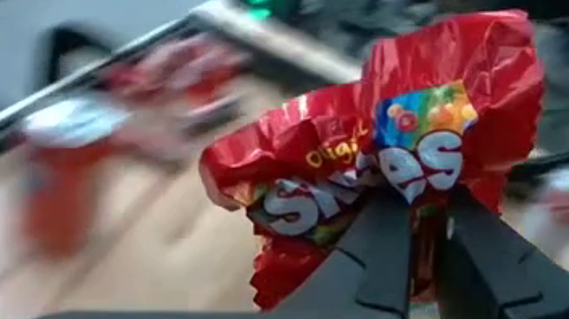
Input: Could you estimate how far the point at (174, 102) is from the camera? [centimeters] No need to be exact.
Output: It's 66 centimeters away.
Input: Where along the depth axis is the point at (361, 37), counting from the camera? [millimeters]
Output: About 2850 millimeters from the camera.
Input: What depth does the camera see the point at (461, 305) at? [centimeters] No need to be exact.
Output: The camera is 7 centimeters from the point at (461, 305).
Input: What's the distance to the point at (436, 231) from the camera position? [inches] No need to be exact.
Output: 3 inches.
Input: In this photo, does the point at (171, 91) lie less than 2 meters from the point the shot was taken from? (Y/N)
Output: Y.
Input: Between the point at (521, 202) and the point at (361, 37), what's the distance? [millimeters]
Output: I get 2253 millimeters.
